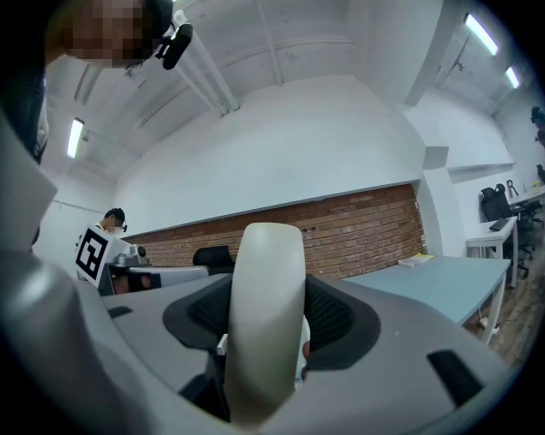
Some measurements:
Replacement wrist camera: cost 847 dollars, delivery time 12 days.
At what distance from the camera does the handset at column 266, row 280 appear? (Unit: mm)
77mm
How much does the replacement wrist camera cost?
The replacement wrist camera costs 847 dollars.
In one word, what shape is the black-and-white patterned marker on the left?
Square
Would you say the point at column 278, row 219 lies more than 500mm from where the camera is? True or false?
true
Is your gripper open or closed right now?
Closed around an object
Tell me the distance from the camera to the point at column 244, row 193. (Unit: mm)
1088mm
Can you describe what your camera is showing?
A gripper with black fingers holds a long, rounded white object in a white-walled room with a brick section, tables, and people on the left.
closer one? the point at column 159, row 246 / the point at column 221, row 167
the point at column 221, row 167
